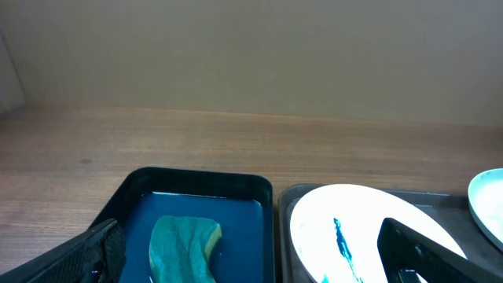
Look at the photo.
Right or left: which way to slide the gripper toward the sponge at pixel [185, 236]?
Left, I think.
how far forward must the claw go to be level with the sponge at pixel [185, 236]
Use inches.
About 4.7 in.
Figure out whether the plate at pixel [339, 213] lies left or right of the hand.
Easy: right.
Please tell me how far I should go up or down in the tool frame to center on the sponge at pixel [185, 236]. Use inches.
Shift 5.1 in down.
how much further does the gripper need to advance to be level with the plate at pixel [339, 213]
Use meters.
Something like 0.193 m.
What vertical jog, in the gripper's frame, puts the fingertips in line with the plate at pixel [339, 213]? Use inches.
Move the gripper 6.4 in down.
